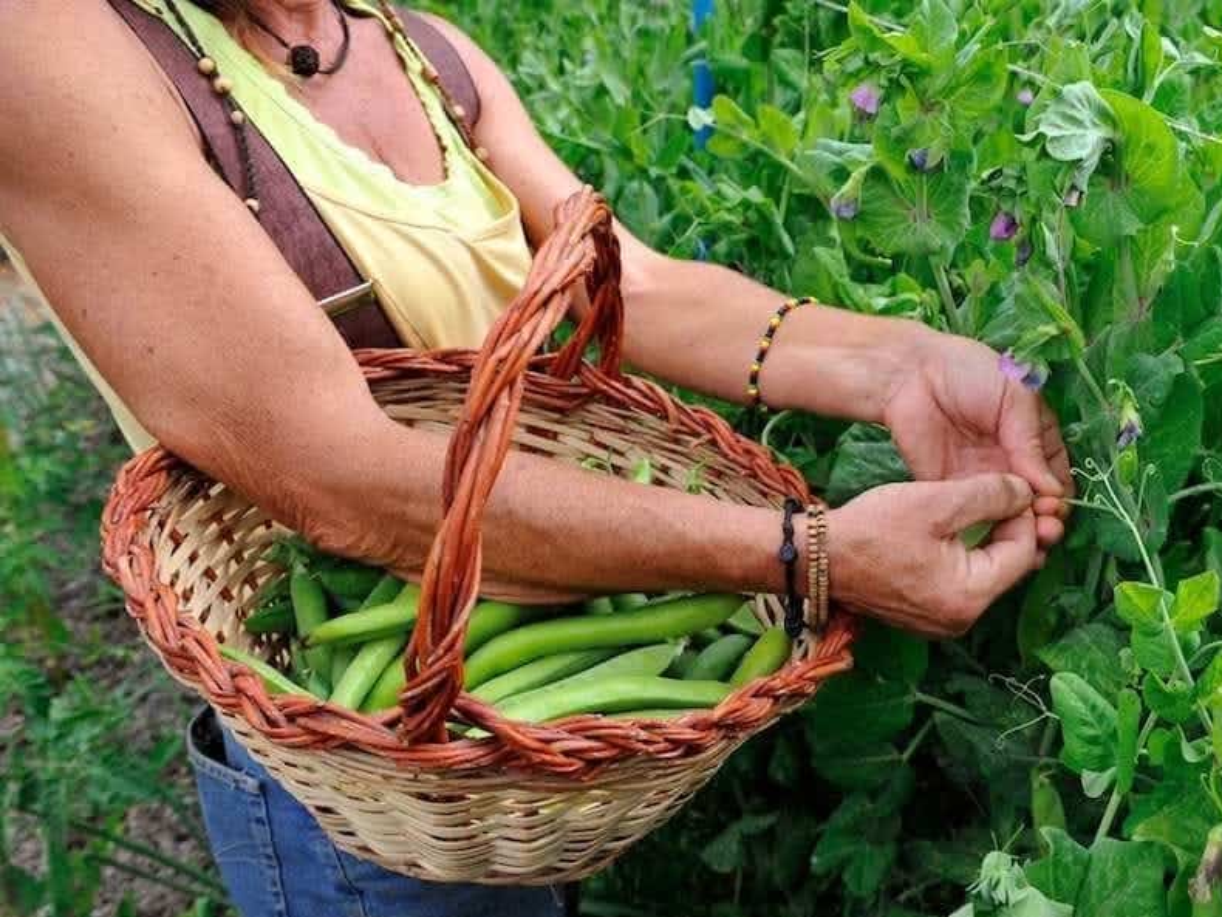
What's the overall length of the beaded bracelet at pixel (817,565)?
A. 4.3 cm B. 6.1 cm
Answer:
B
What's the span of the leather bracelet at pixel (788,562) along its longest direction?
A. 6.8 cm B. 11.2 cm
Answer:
A
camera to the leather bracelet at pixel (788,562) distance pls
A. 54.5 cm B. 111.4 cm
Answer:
B
